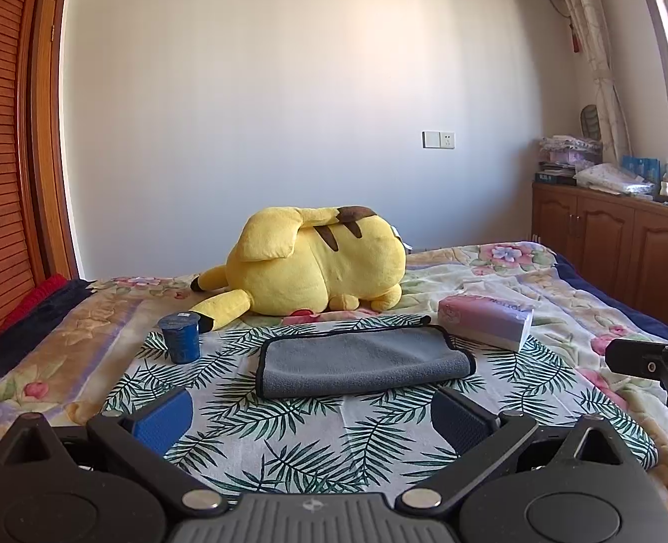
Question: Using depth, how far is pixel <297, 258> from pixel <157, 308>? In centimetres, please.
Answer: Roughly 33 cm.

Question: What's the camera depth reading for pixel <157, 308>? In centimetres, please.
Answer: Roughly 75 cm.

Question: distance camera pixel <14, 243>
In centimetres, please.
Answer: Roughly 61 cm.

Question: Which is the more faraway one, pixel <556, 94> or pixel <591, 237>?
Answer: Pixel <556, 94>.

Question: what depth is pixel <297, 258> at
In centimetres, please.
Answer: Roughly 72 cm.

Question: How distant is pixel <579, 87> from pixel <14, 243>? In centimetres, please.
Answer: Roughly 257 cm.

